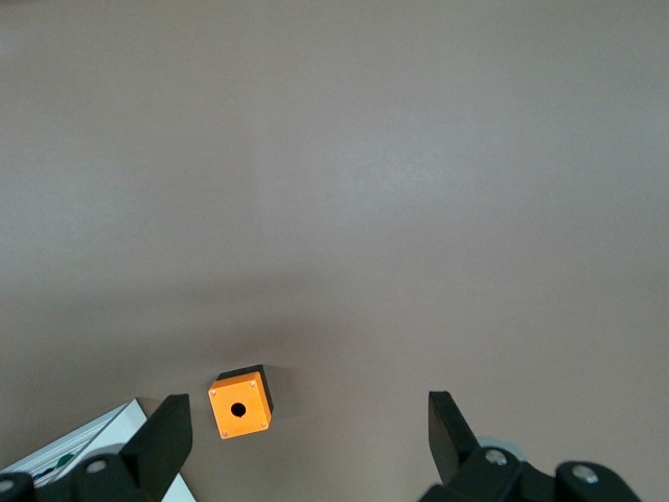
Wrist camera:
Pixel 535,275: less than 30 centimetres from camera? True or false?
false
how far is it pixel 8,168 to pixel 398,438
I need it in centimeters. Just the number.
73.7
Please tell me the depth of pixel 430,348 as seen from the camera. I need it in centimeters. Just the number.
64.1
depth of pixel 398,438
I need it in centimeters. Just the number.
65.3
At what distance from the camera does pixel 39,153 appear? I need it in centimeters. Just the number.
60.6
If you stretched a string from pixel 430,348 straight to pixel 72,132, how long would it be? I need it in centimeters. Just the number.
64.1
